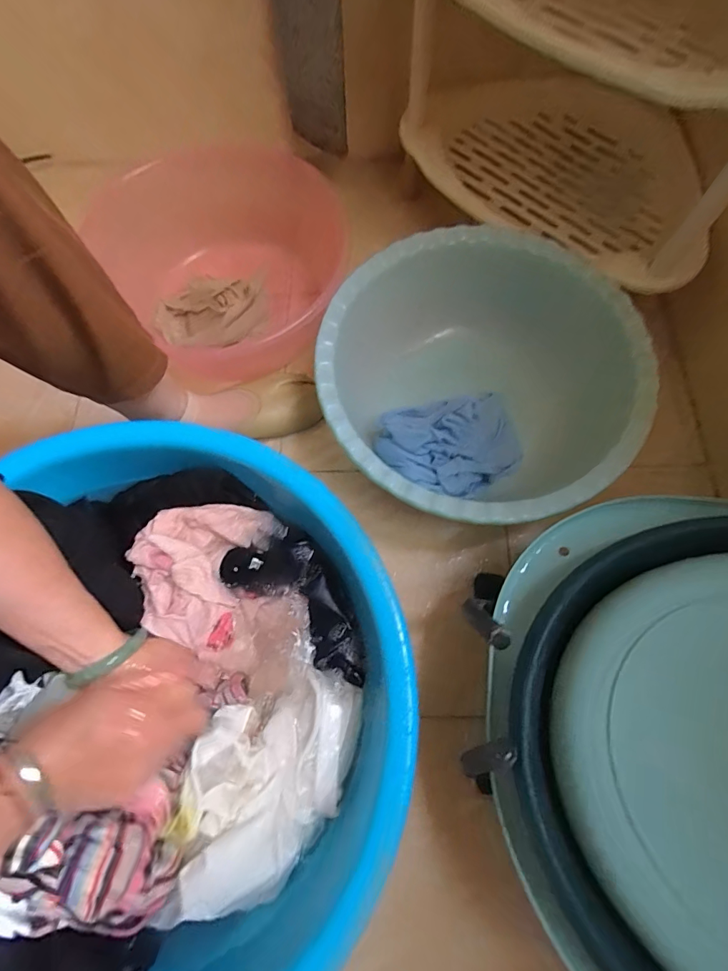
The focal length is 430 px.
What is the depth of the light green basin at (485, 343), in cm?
55.4
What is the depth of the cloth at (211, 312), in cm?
64.9
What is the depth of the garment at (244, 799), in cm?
37.9
